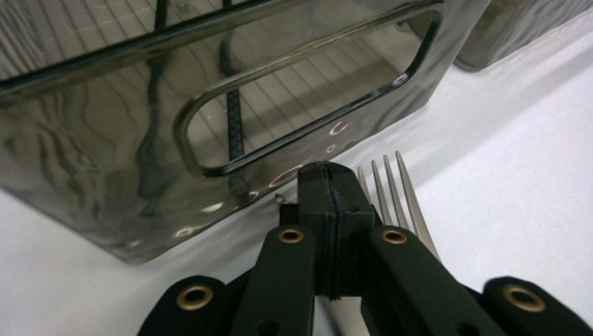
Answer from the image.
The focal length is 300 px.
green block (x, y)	can't see any green block
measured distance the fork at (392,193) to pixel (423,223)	0.017 m
